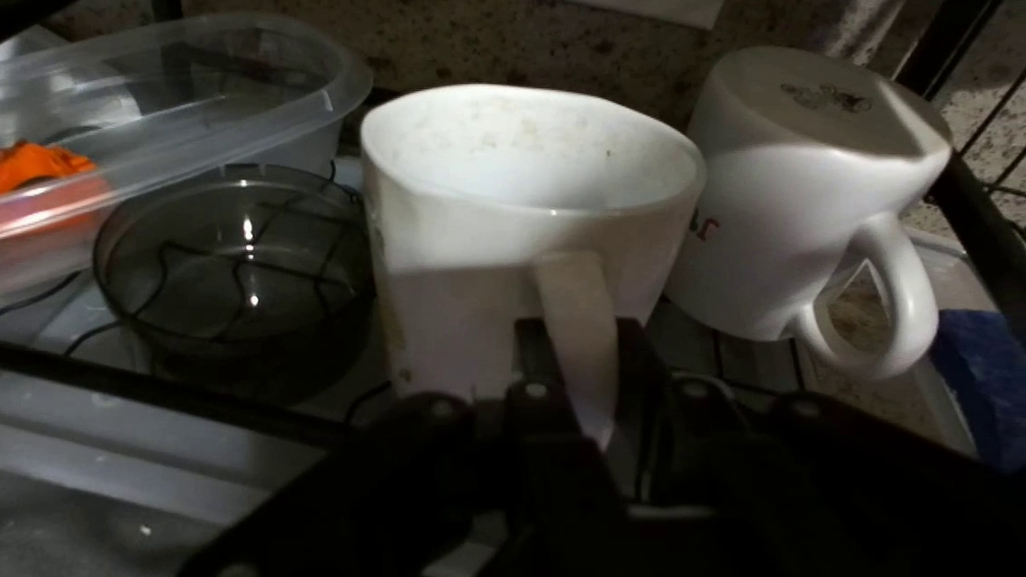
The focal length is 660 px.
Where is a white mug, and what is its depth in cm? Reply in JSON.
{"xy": [823, 143], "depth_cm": 24.3}
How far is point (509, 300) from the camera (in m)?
0.170
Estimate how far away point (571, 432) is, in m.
0.108
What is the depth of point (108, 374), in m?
0.218
